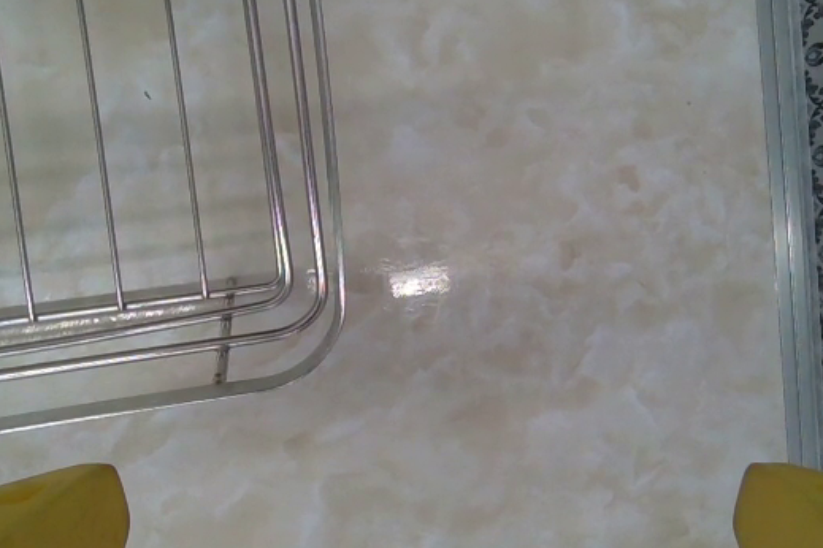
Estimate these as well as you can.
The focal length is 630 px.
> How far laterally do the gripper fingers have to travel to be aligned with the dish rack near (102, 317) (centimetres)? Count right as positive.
-13.0
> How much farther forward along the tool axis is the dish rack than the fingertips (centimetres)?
14.4
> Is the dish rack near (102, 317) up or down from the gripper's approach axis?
down
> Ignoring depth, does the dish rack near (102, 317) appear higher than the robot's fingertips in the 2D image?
yes
